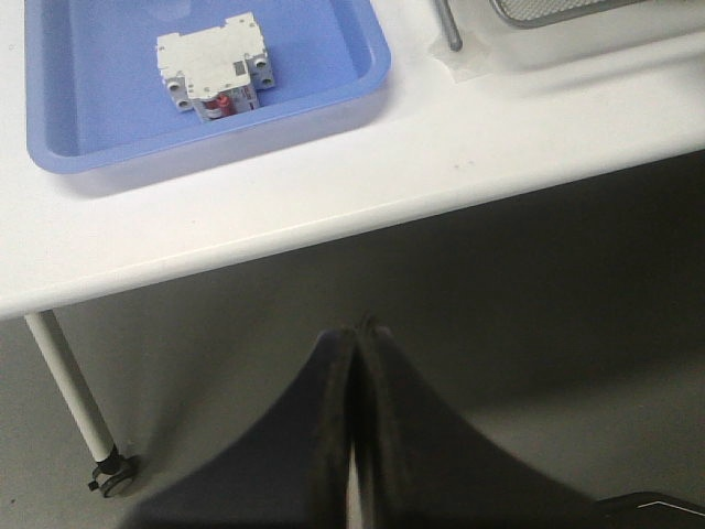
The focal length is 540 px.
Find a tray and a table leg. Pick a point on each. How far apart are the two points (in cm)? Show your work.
Tray: at (99, 104), depth: about 42.1 cm
Table leg: at (116, 471), depth: about 107.0 cm
Offset across the image: about 62.0 cm
Depth offset = 107.0 - 42.1 = 64.9 cm
Total distance = sqrt(offset across the image^2 + depth offset^2) = sqrt(62.0^2 + 64.9^2) = 89.8 cm
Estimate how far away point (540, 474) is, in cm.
6.6
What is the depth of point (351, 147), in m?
0.39
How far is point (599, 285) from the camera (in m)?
1.10
